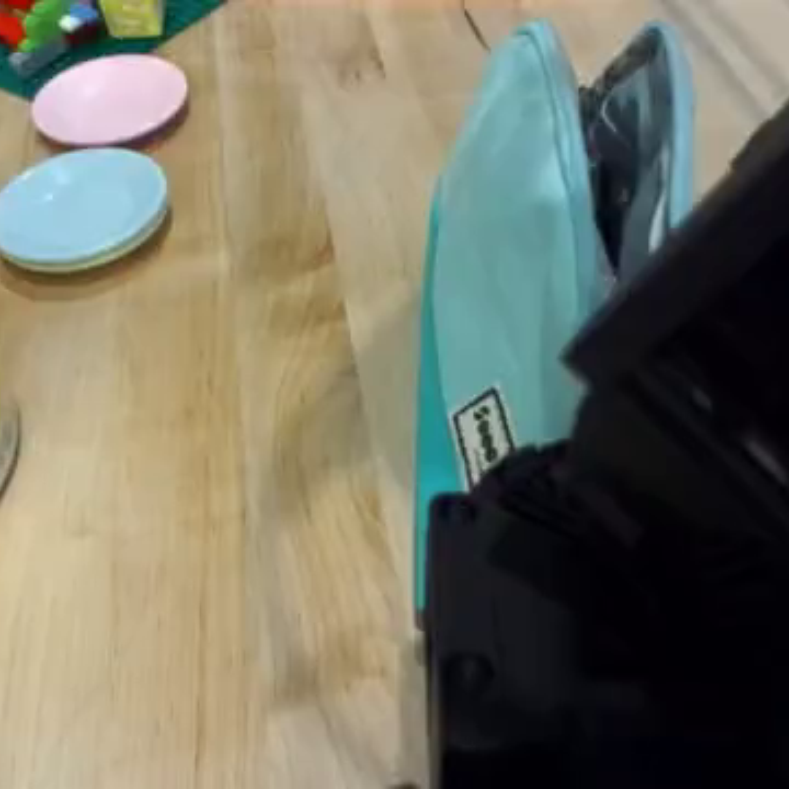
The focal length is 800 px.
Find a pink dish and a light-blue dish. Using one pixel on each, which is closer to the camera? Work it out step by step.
Pink dish: pixel (110, 99), depth ≈ 42.0 cm
Light-blue dish: pixel (82, 204), depth ≈ 36.1 cm
Compare the depths: 36.1 < 42.0
Closer to the camera: light-blue dish
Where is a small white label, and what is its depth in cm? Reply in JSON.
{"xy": [481, 426], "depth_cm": 20.0}
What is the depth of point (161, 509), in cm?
27.5
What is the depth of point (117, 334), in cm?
32.7
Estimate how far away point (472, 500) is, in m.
0.131
